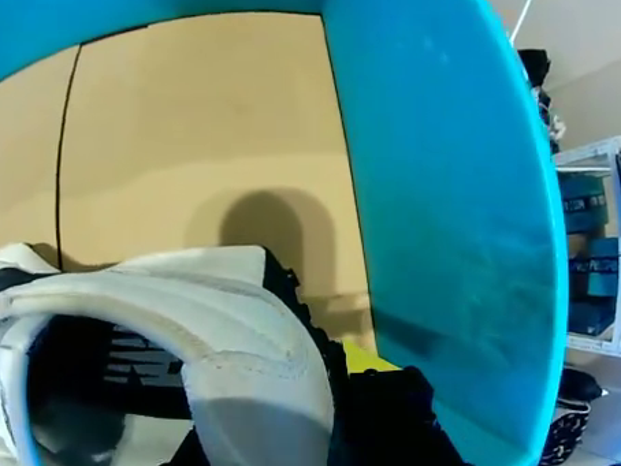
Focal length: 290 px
Please tell me the depth of the point at <540, 250> as seen from the camera. (in mm) Reply in plain English.

Roughly 67 mm from the viewpoint.

Tell me if the point at <516, 312> is nearer to the camera than 44 mm. Write 1 for yes and 0 for no.

0

Find the distance between the point at <296, 463> and the camera. (in mm) Reply in plain English.

Approximately 54 mm.

So how far away from us is the box located at <435, 174> in this picture in mm? Reply in plain English.

112 mm.

